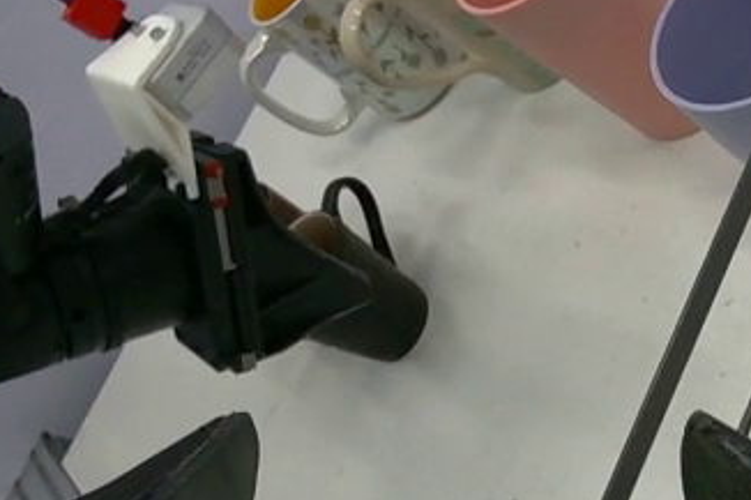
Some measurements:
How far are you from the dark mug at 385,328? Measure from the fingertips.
35.3 cm
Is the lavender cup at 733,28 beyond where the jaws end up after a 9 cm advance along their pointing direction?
yes
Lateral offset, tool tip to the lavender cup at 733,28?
10.0 cm to the right
